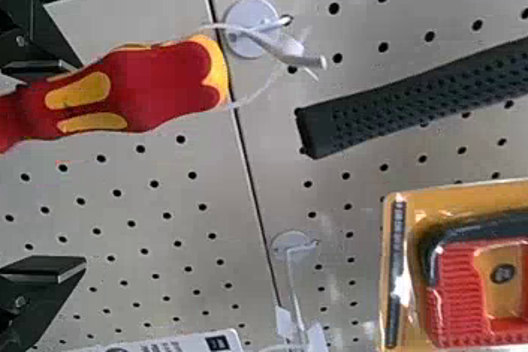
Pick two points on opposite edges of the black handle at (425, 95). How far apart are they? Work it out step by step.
Real size ≈ 2.1 cm
Edges: (419, 74), (433, 120)
Size in the image = √((433 - 419)² + (120 - 74)²) = 48 px
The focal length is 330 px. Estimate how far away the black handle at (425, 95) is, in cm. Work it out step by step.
Depth = focal length × real size / size in the image = 330 × 2.1 / 48 = 14.4 cm
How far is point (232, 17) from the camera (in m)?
0.187
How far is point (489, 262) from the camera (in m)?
0.187
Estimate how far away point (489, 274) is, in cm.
19.0
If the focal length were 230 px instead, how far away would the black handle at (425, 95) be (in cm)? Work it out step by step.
Depth = focal length × real size / size in the image = 230 × 2.1 / 48 = 10.1 cm
